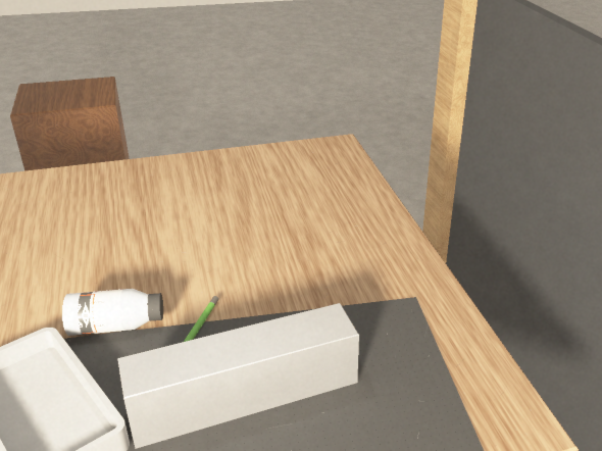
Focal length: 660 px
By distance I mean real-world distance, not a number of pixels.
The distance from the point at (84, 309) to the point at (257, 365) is 22.2 cm.
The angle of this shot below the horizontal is 33°.
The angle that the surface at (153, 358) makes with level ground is 0°.
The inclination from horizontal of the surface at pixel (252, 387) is 90°.
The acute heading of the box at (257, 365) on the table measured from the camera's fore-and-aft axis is 72°.
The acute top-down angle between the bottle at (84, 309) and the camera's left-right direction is 5°.
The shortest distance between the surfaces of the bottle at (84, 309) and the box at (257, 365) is 9.8 cm.
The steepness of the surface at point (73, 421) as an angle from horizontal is 0°.
